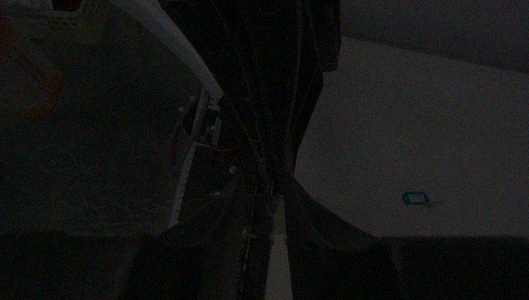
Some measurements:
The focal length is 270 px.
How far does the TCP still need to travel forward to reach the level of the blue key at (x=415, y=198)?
Still 0.152 metres.
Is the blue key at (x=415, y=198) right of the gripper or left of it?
right
